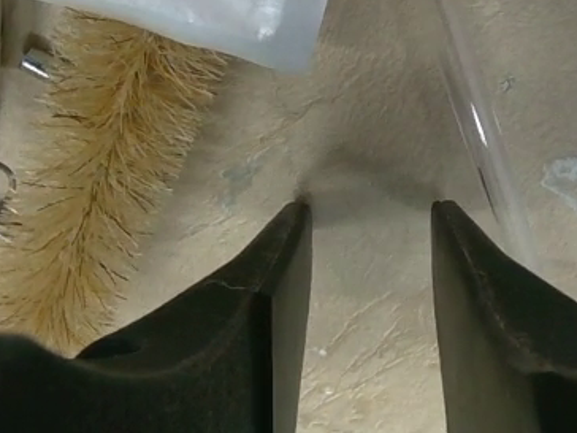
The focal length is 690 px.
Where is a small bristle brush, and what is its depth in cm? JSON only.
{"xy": [133, 83], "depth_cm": 11.3}
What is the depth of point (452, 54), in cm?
12.9
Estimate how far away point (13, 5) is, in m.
0.111
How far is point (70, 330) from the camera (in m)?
0.137
